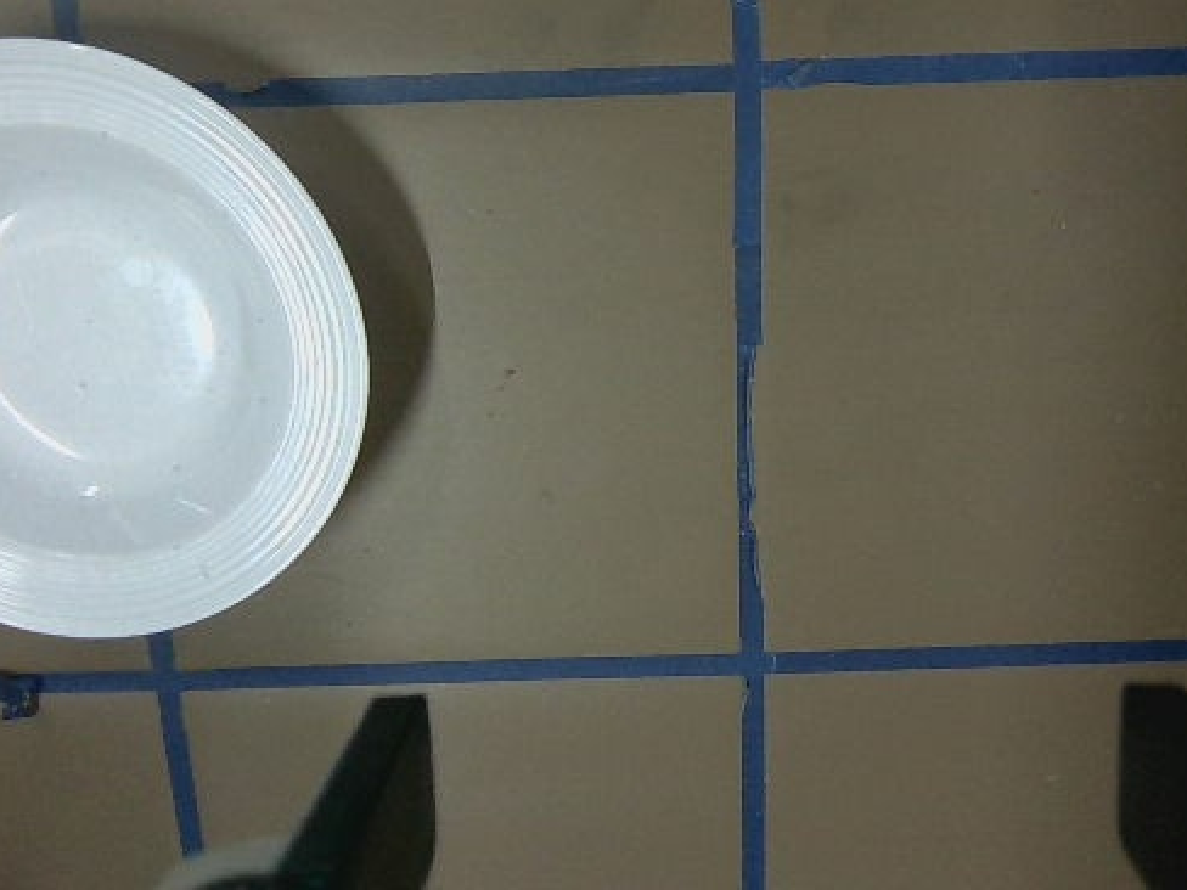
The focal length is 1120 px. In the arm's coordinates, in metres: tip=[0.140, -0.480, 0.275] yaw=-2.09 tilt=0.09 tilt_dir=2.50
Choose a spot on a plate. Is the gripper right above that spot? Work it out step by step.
Plate: pixel (134, 368)
Where the gripper would land: (724, 329)
Offset right in the picture ≈ -0.226 m
Offset up in the picture ≈ -0.010 m
Picture right, in the arm's axes = (cos(yaw), sin(yaw)) = (cos(-2.09), sin(-2.09)) = (-0.496, -0.868)
Picture up, in the arm's axes = (-sin(yaw), cos(yaw)) = (0.868, -0.496)
Move = offset right × picture right + offset up × picture up = -0.226 × (-0.496, -0.868) + (-0.010) × (0.868, -0.496) = (0.103, 0.201) m
Goal = tip + move = (0.140, -0.480) + (0.103, 0.201) = (0.243, -0.279) m
Distance to move = √(0.103² + 0.201²) = 0.226 m
Lined up (within 0.02 m)? 0.226 ≥ 0.02, so no
